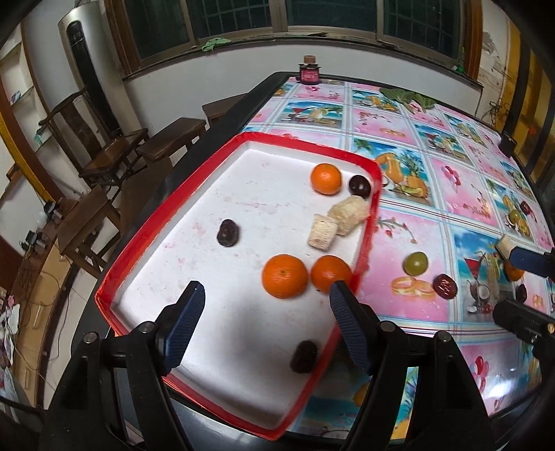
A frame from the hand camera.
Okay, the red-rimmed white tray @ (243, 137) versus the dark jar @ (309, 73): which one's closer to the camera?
The red-rimmed white tray.

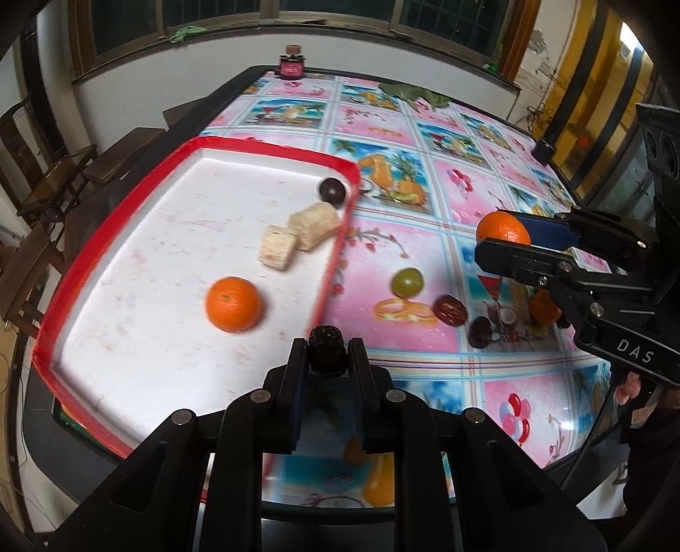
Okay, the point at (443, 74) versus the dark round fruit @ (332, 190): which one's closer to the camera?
The dark round fruit @ (332, 190).

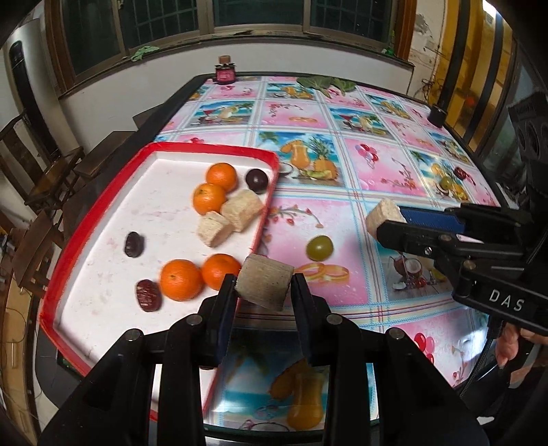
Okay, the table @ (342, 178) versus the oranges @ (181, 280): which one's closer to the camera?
The oranges.

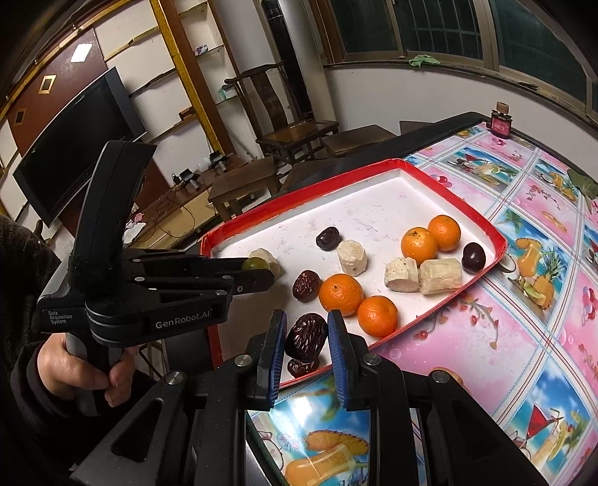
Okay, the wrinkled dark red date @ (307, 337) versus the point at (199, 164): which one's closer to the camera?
The wrinkled dark red date @ (307, 337).

